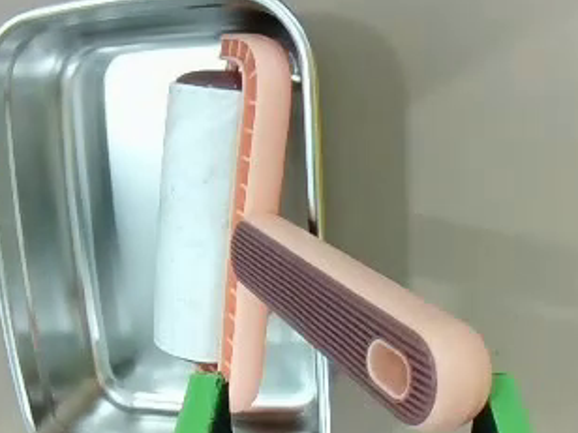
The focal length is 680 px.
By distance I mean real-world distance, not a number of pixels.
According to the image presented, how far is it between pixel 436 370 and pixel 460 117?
159mm

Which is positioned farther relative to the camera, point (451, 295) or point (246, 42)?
point (451, 295)

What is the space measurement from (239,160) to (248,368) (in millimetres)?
70

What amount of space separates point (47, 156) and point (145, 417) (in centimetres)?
12.3

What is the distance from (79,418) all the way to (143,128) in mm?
129

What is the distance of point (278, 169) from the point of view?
21.5 cm

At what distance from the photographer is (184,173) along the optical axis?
0.229 m

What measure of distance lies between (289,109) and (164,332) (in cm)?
9.4

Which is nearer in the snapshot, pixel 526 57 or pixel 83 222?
pixel 526 57

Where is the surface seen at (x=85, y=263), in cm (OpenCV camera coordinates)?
(-9.1, 2.0, 29.4)

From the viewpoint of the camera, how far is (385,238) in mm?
272

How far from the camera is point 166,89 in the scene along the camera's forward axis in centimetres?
27.7

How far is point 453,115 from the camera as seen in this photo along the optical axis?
257mm

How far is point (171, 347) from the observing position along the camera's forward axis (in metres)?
0.243

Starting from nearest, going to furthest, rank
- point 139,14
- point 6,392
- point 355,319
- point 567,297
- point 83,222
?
point 355,319 < point 139,14 < point 567,297 < point 83,222 < point 6,392

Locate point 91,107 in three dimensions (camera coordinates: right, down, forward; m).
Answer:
(-0.086, -0.047, 0.284)

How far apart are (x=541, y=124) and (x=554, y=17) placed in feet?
0.141

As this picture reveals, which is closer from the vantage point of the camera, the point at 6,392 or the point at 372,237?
the point at 372,237

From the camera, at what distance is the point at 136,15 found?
23.9cm

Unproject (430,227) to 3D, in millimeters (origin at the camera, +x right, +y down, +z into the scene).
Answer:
(57, 4, 267)

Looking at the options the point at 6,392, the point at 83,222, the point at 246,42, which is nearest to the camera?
the point at 246,42

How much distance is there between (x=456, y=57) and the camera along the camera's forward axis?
0.252 m

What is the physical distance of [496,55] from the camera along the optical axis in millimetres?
249
